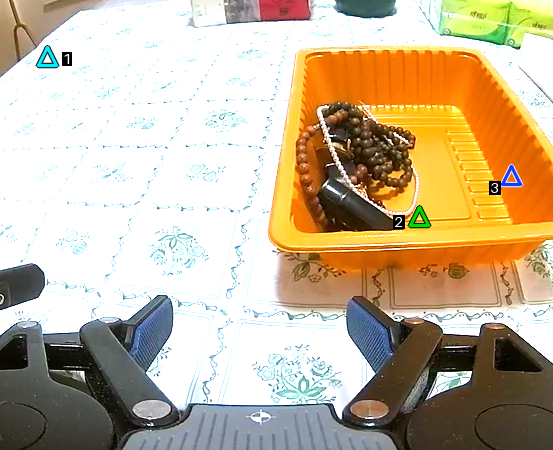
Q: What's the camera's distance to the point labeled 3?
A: about 0.260 m
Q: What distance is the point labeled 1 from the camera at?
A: about 0.594 m
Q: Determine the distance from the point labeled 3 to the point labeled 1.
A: about 0.796 m
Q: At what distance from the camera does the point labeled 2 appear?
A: about 0.275 m
